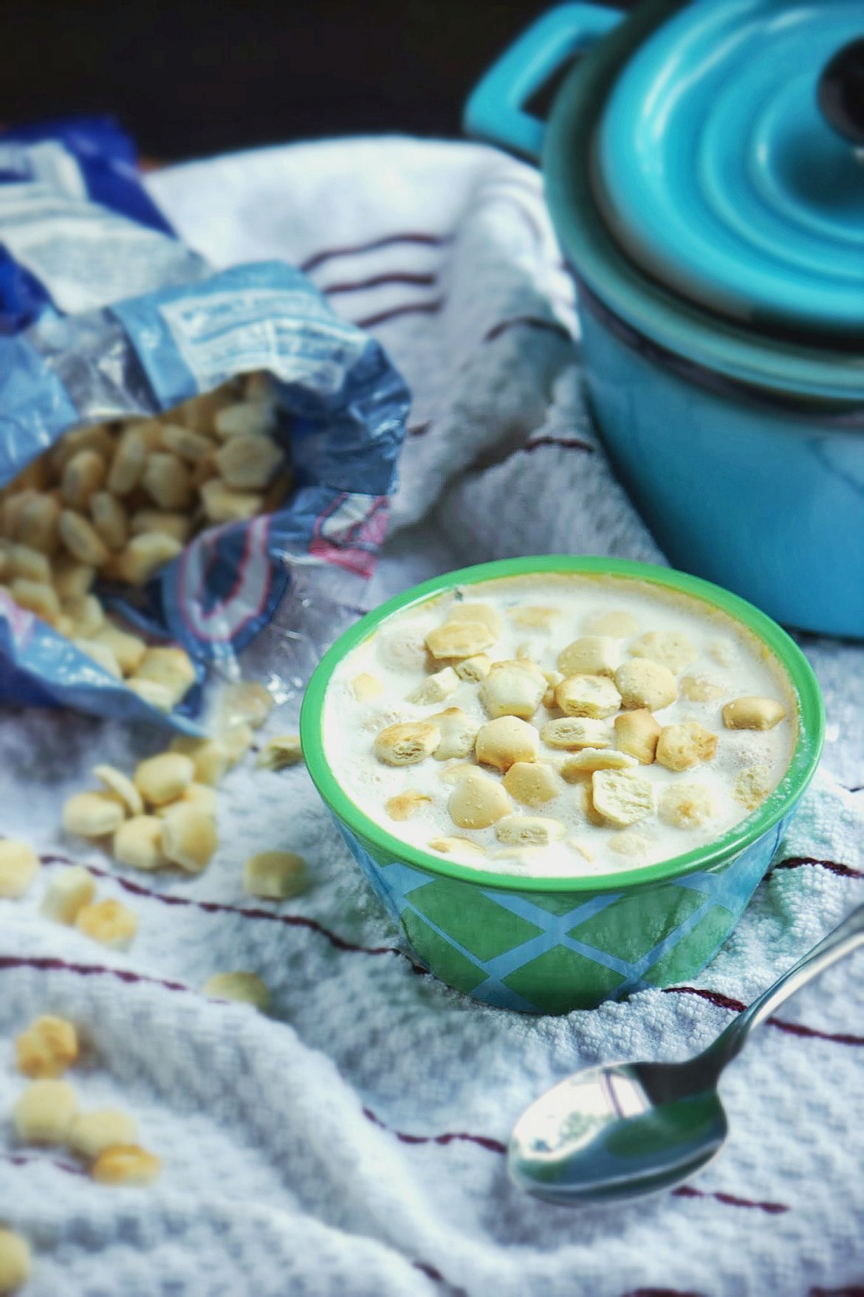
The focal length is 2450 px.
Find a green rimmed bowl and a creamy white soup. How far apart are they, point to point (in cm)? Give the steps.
Green rimmed bowl: at (568, 913), depth ~ 52.0 cm
Creamy white soup: at (558, 723), depth ~ 55.2 cm
Offset across the image ~ 4.0 cm
Depth offset = 55.2 - 52.0 = 3.2 cm
Total distance = sqrt(offset across the image**2 + depth offset**2) = sqrt(4.0**2 + 3.2**2) = 5.1 cm
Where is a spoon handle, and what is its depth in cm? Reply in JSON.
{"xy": [785, 990], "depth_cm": 52.2}
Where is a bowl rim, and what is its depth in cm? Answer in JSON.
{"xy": [580, 881], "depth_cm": 51.4}
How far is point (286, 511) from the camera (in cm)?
67.0
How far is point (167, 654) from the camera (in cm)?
66.2
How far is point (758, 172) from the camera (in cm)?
61.7
